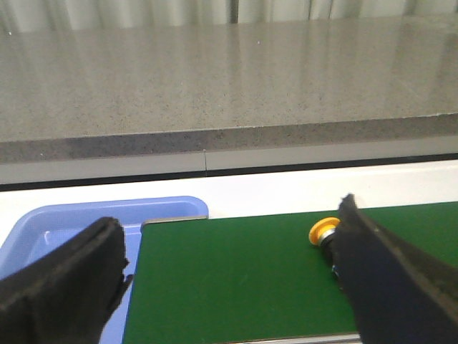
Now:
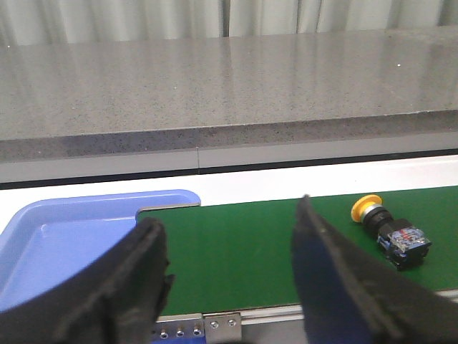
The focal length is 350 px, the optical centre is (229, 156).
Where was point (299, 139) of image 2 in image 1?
[311, 142]
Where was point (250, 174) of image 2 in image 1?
[259, 177]
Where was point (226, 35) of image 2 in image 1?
[235, 21]
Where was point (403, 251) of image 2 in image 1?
hidden
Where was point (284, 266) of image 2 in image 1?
[297, 293]
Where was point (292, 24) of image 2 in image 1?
[304, 10]
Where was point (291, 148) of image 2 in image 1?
[303, 151]
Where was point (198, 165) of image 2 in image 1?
[205, 167]
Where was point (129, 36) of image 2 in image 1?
[133, 23]
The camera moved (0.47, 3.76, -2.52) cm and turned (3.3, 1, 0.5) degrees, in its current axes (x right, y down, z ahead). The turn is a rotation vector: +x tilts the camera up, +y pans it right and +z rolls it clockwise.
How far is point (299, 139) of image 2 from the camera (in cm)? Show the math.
Match in image 1: (311, 142)
Lens distortion: small
Corrected for the turn = (311, 142) rotated by (-3.3, -1, -0.5) degrees = (304, 161)
Disparity in y = 161 - 139 = 22 px
Pixels from centre = 161 - 156 = 5 px
Depth = (focal length * move down - pixels from centre * move ahead) / disparity = (350 * 3.76 - 5 * (-2.52)) / 22 = (1316 - (-12.6)) / 22 = 1328.6 / 22 = 60.4 cm
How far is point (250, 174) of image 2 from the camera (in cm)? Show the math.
Match in image 1: (259, 177)
Lens distortion: small
Corrected for the turn = (259, 177) rotated by (-3.3, -1, -0.5) degrees = (253, 197)
Disparity in y = 197 - 174 = 23 px
Pixels from centre = 197 - 156 = 41 px
Depth = (focal length * move down - pixels from centre * move ahead) / disparity = (350 * 3.76 - 41 * (-2.52)) / 23 = (1316 - (-103.32)) / 23 = 1419.32 / 23 = 61.7 cm
